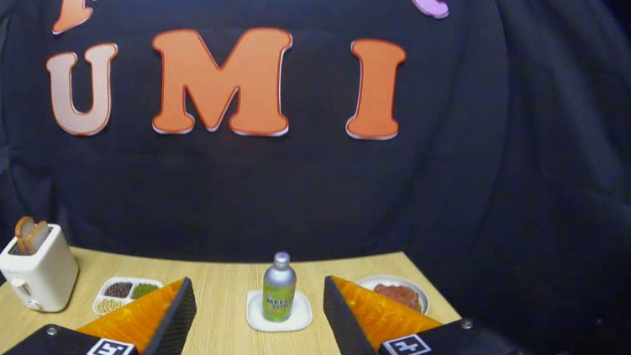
Operator: I'd like the distance from the camera to the coaster at x=299, y=317. Use metres. Return JSON.
Robot: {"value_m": 0.515}
Operator: How far do you reckon the toaster at x=38, y=268 is from the coaster at x=299, y=317 (metres)? Return JSON.
Robot: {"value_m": 0.557}
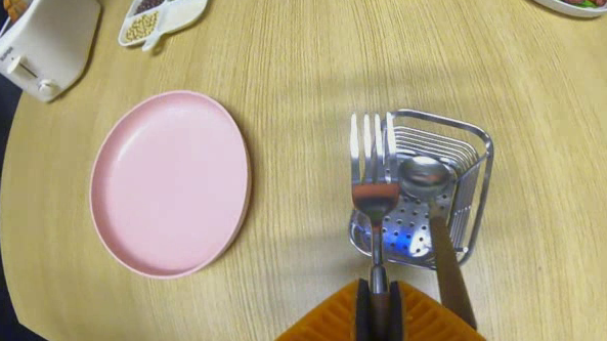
Operator: I'd like the distance from the camera to pixel x=168, y=159. Use metres. Return JSON.
Robot: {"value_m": 0.347}
Operator: How far do you reckon pixel x=336, y=210 is from pixel x=320, y=152 (metres)? Return JSON.
Robot: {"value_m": 0.065}
